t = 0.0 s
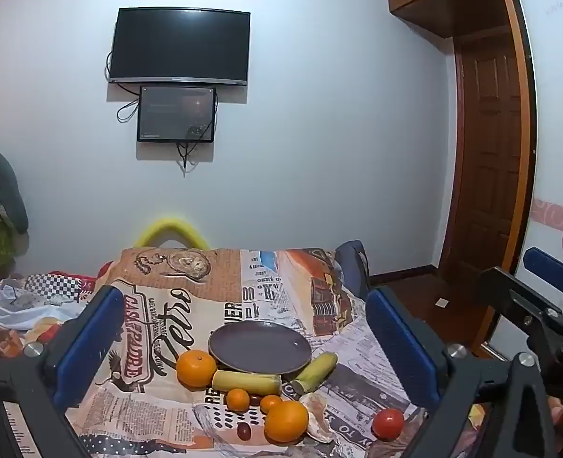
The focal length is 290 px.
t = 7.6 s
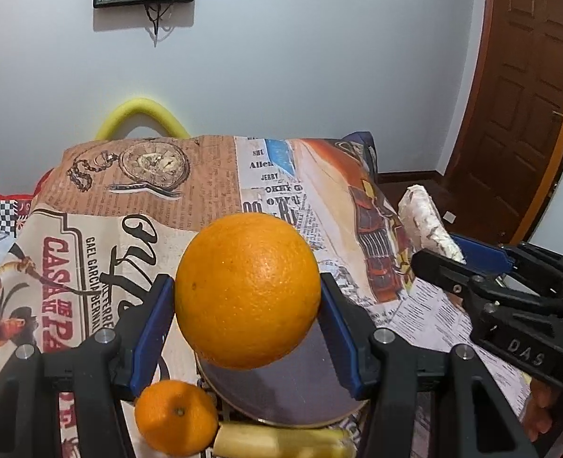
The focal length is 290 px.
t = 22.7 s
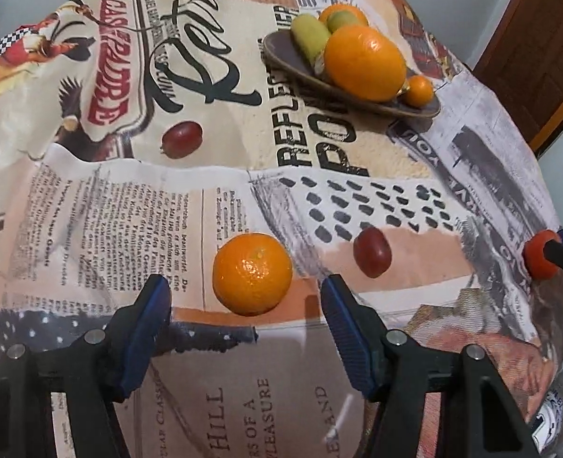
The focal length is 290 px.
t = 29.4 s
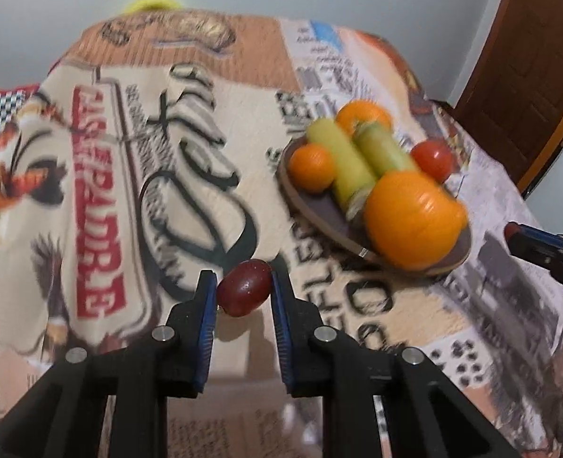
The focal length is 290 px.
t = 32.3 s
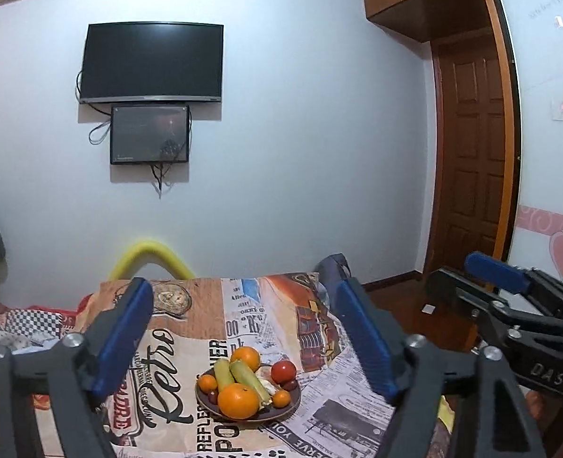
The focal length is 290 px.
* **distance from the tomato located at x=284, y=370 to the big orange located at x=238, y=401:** 145 millimeters
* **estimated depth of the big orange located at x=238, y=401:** 390 millimeters
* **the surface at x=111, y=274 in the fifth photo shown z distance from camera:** 1356 millimeters
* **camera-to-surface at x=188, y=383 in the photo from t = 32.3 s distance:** 498 millimeters
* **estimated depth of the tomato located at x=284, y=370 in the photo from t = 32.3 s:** 517 millimeters
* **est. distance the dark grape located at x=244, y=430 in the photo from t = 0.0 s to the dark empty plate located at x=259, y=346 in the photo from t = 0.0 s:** 216 millimeters
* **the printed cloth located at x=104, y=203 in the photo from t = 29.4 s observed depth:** 185 millimeters
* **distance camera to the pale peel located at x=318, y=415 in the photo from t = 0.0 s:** 368 millimeters
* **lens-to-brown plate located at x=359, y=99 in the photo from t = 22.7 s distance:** 199 millimeters
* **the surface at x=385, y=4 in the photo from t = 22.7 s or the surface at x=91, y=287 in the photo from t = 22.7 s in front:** the surface at x=91, y=287 in the photo from t = 22.7 s
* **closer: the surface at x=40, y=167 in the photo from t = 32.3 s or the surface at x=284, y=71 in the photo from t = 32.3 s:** the surface at x=40, y=167 in the photo from t = 32.3 s
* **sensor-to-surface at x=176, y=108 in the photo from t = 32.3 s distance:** 1240 millimeters
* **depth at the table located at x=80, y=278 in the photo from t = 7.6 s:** 289 millimeters
